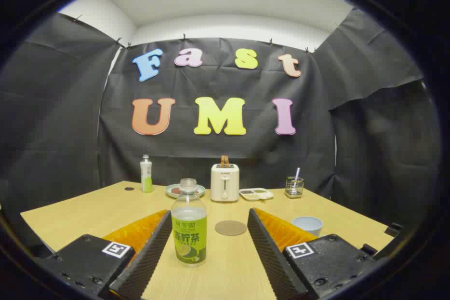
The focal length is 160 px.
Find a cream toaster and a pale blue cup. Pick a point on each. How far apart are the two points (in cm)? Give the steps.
Cream toaster: at (224, 182), depth ≈ 64.2 cm
Pale blue cup: at (308, 225), depth ≈ 25.1 cm
Gap across the image ≈ 16.1 cm
Depth gap = 64.2 − 25.1 = 39.1 cm
Straight-line distance = √(gap across the image² + depth gap²) = √(16.1² + 39.1²) = 42.3 cm
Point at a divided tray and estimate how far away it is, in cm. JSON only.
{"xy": [257, 194], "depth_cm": 69.2}
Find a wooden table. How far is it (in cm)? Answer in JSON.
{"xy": [93, 214], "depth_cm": 34.2}
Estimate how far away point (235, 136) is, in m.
0.994
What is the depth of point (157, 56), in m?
0.990
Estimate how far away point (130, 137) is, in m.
0.920
